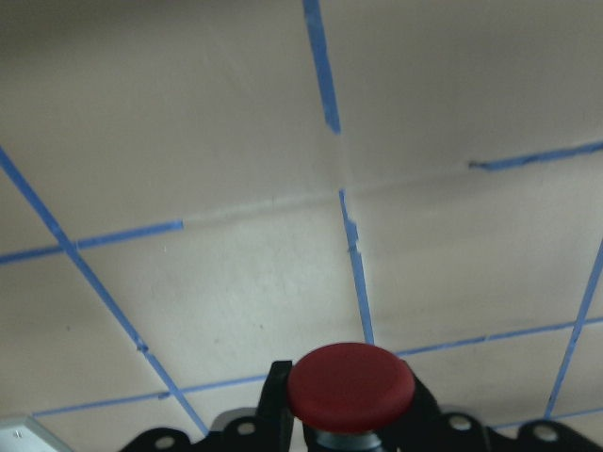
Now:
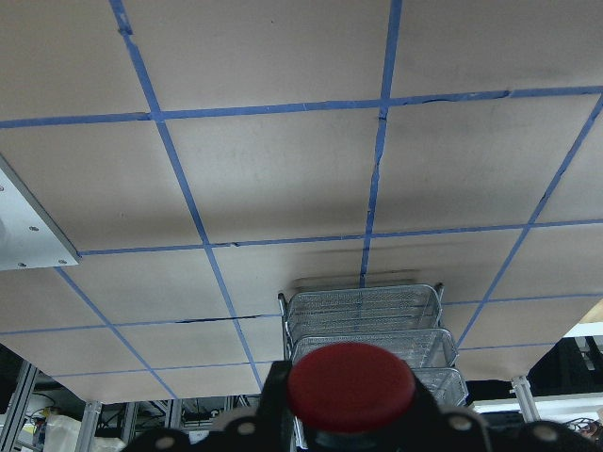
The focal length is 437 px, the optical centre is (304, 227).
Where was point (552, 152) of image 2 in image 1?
[544, 369]
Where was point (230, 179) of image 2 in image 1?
hidden
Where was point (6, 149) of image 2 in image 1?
[51, 428]
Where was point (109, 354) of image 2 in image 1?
out of view
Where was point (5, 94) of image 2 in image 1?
[49, 397]
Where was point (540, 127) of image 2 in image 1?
[524, 355]
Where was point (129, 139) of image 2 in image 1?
[154, 410]
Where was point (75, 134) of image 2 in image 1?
[108, 413]
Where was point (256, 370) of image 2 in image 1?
out of view
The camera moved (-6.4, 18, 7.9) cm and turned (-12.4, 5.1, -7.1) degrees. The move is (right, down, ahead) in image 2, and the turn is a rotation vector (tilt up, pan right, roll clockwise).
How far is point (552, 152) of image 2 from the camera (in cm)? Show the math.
Same point in image 1: (544, 369)
Lens distortion: small
Corrected for the turn = (544, 369) rotated by (12.4, -5.1, 7.1) degrees = (474, 290)
Parallax in y = 290 - 152 = 138 px
Pixels from centre = 290 - 227 = 63 px
Depth = (focal length * move down - pixels from centre * move ahead) / parallax = (437 * 18 - 63 * 7.9) / 138 = (7866 - 497.7) / 138 = 7368.3 / 138 = 53.4 cm
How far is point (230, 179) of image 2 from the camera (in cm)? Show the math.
Same point in image 1: hidden, so can't triangulate
Depth ≈ 54.3 cm
